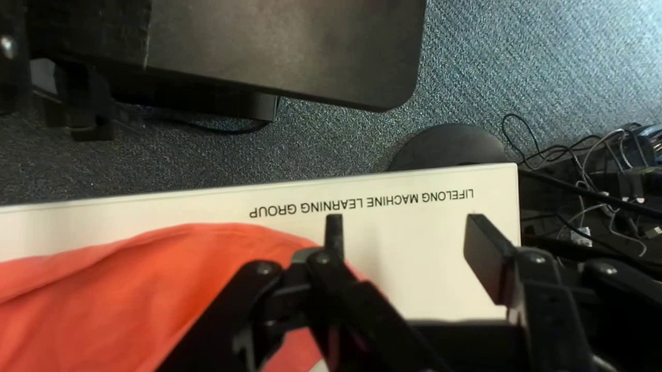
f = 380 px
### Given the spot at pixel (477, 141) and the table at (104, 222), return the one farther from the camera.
the spot at pixel (477, 141)

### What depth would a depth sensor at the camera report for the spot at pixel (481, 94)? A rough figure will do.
1153 millimetres

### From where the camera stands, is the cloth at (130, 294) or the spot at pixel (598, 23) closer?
the cloth at (130, 294)

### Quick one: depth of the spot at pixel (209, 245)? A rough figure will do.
229 millimetres

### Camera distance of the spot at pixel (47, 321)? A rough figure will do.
209 millimetres

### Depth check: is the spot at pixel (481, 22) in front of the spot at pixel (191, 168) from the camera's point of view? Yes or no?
no

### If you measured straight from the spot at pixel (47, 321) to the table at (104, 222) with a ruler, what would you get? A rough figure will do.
60 millimetres

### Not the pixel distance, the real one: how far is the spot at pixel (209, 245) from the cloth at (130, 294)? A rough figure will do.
52 millimetres

